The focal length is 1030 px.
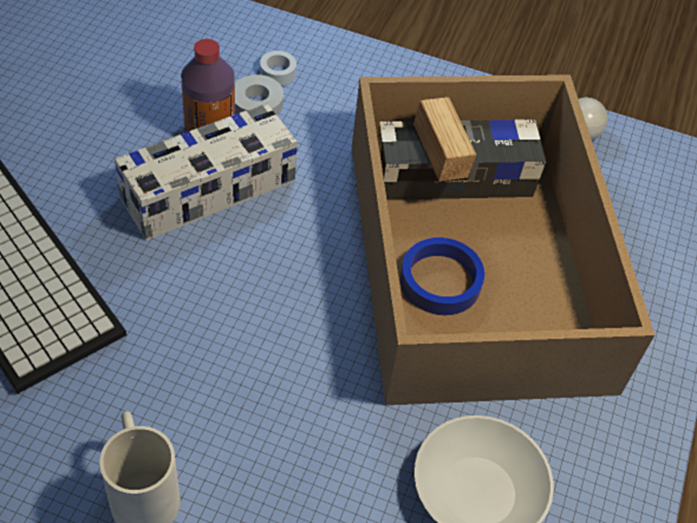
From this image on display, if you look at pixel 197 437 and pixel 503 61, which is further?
pixel 503 61

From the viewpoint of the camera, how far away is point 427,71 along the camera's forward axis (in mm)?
1428

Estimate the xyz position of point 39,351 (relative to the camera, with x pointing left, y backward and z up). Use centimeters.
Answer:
(32.7, -108.9, -9.5)

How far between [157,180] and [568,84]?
1.661ft

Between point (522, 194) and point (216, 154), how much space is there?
38.3cm

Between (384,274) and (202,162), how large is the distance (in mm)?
269

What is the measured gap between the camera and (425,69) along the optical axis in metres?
1.430

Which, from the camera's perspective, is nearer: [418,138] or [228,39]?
[418,138]

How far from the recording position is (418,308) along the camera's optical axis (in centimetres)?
117.8

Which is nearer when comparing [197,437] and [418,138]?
[197,437]

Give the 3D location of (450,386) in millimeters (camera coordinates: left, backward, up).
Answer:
(-107, -1082, -131)

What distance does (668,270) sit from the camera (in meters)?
1.244

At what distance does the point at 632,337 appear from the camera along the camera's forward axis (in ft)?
3.399

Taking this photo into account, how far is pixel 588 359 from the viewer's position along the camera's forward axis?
106.4 cm

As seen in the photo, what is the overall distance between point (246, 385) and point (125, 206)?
0.939ft

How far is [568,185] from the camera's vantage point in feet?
4.107

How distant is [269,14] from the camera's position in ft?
4.840
